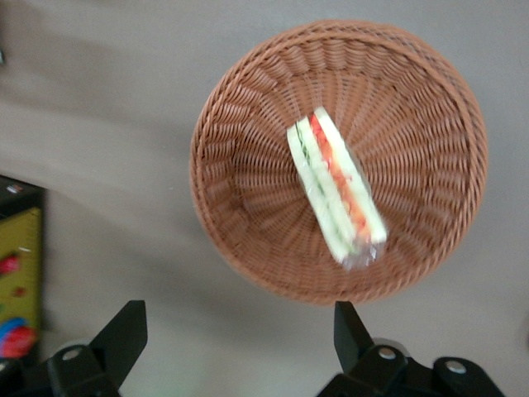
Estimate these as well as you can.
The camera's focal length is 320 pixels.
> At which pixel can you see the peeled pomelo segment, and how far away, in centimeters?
No peeled pomelo segment in view, so I can't say.
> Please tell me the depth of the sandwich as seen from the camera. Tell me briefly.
Close to 27.8 cm.
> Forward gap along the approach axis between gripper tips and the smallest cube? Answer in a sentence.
I'd need a view that shows the smallest cube, and this one doesn't.
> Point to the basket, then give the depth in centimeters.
x=240, y=215, 39.2 cm
